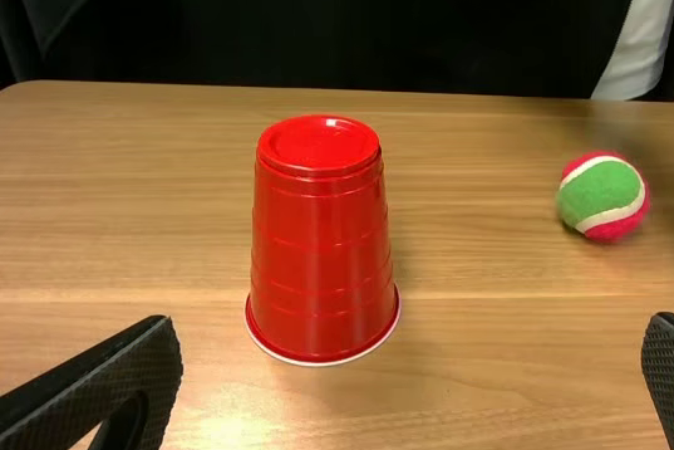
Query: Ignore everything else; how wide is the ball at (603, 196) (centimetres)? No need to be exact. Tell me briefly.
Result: The physical width of the ball at (603, 196) comes out to 6 centimeters.
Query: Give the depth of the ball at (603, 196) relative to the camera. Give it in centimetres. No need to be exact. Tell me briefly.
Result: The ball at (603, 196) appears at a camera distance of 35 centimeters.
